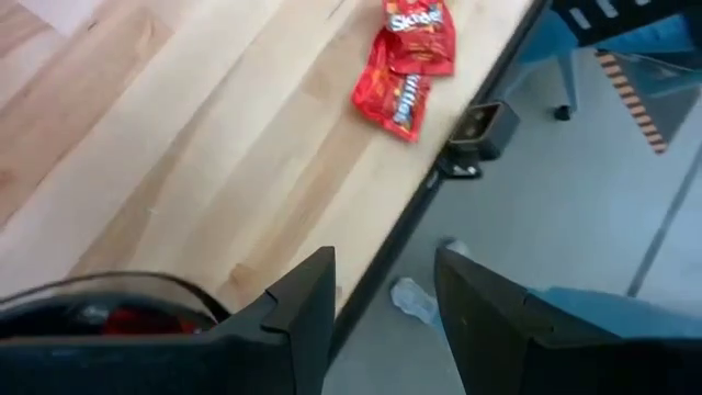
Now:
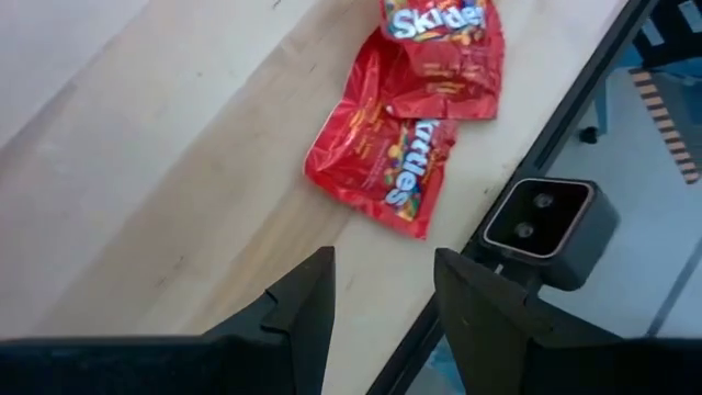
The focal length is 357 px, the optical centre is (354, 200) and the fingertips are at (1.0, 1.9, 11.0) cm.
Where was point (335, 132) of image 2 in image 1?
[365, 82]
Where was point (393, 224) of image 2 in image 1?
[398, 133]
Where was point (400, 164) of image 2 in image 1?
[400, 99]
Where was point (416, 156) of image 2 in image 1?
[408, 94]
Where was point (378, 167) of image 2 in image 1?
[388, 100]
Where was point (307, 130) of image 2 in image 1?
[349, 82]
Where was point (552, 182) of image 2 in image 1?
[484, 106]
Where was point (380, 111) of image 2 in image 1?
[387, 70]
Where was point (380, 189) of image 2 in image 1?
[390, 113]
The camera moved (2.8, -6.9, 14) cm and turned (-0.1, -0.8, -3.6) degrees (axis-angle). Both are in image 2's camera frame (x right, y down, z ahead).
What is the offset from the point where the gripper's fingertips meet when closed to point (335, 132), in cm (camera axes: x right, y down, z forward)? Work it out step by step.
Match in image 1: (365, 82)
Lens distortion: small
Corrected for the turn = (365, 82) rotated by (0.1, 0.8, 3.6) degrees = (377, 82)
Parallax in y = 82 − 132 = -50 px
Pixels from centre = 82 − 200 = -118 px
Depth = (focal length × move down − pixels from centre × move ahead) ÷ parallax = (357 × (-6.9) − (-118) × 14) ÷ (-50) = (-2463.3 − (-1652)) ÷ (-50) = -811.3 ÷ (-50) = 16.2 cm
Right of the camera = (x − centre x) × depth ÷ focal length = (335 − 354) × 16.2 ÷ 357 = -0.9 cm
Down from the camera = (y − centre y) × depth ÷ focal length = (132 − 200) × 16.2 ÷ 357 = -3.1 cm
From the fingertips = (right, down, depth) − fingertips = (-0.9, -3.1, 16.2) − (1.0, 1.9, 11.0) = (-1.9, -5.0, 5.2) cm
Would the fingertips close on that exact spot? no
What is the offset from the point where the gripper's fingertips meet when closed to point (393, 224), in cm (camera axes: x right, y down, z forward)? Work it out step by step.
Match in image 1: (398, 133)
Lens distortion: small
Corrected for the turn = (398, 133) rotated by (0.1, 0.8, 3.6) degrees = (407, 135)
Parallax in y = 135 − 224 = -89 px
Pixels from centre = 135 − 200 = -65 px
Depth = (focal length × move down − pixels from centre × move ahead) ÷ parallax = (357 × (-6.9) − (-65) × 14) ÷ (-89) = (-2463.3 − (-910)) ÷ (-89) = -1553.3 ÷ (-89) = 17.5 cm
Right of the camera = (x − centre x) × depth ÷ focal length = (393 − 354) × 17.5 ÷ 357 = 1.9 cm
Down from the camera = (y − centre y) × depth ÷ focal length = (224 − 200) × 17.5 ÷ 357 = 1.2 cm
From the fingertips = (right, down, depth) − fingertips = (1.9, 1.2, 17.5) − (1.0, 1.9, 11.0) = (0.9, -0.7, 6.5) cm
Would the fingertips close on that exact spot? no
